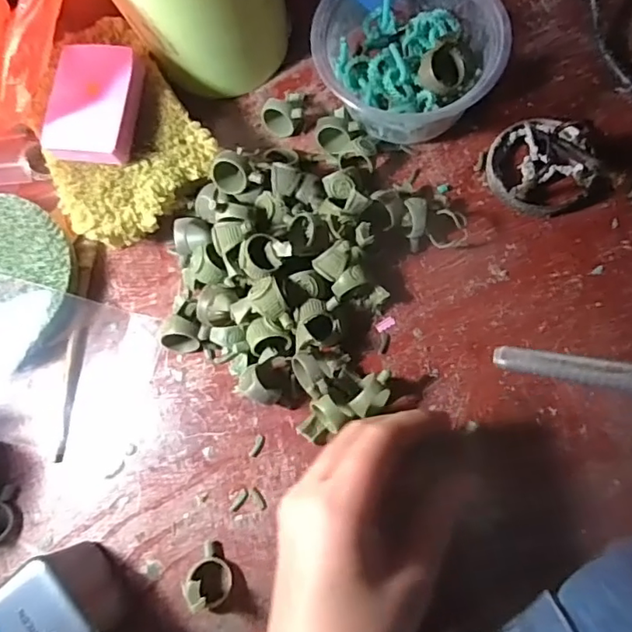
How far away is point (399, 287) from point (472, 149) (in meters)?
0.11

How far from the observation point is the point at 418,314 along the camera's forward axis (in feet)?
1.09

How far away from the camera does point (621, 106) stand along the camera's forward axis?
34.5 cm

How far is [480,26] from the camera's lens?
0.32m

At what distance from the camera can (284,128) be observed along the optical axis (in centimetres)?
36.2

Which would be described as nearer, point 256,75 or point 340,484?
point 340,484

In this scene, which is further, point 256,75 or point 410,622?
point 256,75

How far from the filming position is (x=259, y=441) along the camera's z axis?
1.072 feet

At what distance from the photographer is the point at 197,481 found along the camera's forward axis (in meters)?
0.33

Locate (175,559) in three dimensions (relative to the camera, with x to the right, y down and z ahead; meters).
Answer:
(-0.076, 0.136, 0.319)

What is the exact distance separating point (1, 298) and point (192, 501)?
166 millimetres

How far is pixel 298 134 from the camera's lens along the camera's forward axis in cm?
36.8

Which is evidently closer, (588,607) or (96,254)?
(588,607)

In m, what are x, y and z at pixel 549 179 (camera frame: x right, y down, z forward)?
(0.154, -0.090, 0.340)

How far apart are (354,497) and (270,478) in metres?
0.10

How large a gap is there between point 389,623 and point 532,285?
206 millimetres

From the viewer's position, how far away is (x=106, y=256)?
1.191 ft

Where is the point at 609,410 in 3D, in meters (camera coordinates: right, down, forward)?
(0.173, 0.054, 0.307)

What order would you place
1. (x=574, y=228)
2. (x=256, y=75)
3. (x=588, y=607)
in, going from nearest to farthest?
1. (x=588, y=607)
2. (x=574, y=228)
3. (x=256, y=75)

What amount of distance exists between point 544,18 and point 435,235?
0.19 m

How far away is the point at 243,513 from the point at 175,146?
222mm

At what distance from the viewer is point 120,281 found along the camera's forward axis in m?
0.36

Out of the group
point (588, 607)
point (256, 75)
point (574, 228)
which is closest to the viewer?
point (588, 607)
